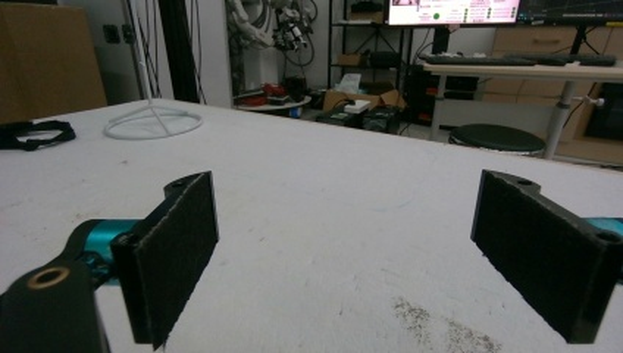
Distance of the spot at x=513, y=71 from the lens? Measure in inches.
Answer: 47.7
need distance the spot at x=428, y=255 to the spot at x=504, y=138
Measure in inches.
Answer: 44.2
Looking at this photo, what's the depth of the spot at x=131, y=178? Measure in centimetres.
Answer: 31.0
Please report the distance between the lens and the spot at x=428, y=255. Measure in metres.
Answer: 0.205
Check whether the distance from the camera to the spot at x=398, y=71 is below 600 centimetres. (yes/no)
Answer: yes
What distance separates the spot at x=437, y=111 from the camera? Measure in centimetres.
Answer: 176.7
